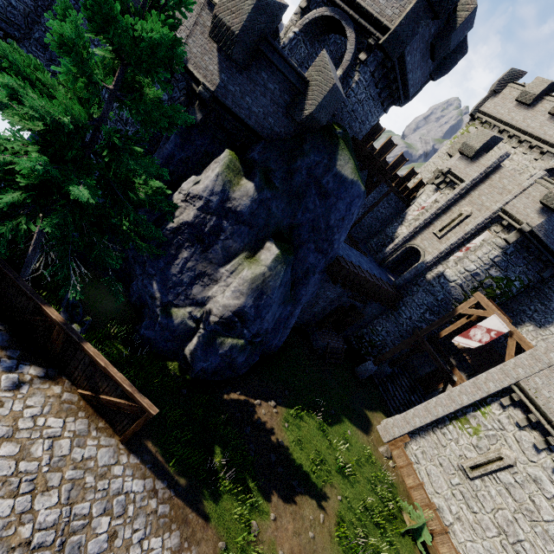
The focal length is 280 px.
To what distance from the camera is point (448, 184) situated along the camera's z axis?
2139 centimetres

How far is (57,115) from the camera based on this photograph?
5469mm

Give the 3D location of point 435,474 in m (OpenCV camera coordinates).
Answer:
(8.89, 11.07, 15.50)

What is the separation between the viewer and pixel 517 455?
13.4 metres

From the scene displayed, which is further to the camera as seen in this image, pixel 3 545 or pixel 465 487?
pixel 465 487

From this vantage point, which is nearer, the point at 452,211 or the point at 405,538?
the point at 405,538

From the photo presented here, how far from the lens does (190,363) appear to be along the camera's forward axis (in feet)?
38.2

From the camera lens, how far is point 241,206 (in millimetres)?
10852

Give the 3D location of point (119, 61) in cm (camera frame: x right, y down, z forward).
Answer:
(-405, -554, 711)

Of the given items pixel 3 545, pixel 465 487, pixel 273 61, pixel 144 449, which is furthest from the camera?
pixel 465 487

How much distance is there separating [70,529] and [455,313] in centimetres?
1964

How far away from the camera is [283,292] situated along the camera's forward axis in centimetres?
1252

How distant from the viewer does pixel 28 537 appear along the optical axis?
5430mm

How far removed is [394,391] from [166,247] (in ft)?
66.5

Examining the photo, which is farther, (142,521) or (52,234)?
(142,521)

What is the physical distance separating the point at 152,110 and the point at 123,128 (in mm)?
8801

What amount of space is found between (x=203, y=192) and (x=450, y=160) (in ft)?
72.2

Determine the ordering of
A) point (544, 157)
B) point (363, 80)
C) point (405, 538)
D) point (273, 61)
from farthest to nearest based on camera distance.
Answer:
point (544, 157)
point (405, 538)
point (363, 80)
point (273, 61)

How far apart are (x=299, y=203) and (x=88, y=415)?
1032cm

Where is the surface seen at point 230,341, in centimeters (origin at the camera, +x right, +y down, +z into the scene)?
(-195, 271, 1166)

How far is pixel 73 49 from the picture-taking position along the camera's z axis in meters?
5.18

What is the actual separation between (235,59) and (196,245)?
6475 millimetres

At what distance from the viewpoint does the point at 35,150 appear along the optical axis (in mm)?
6172
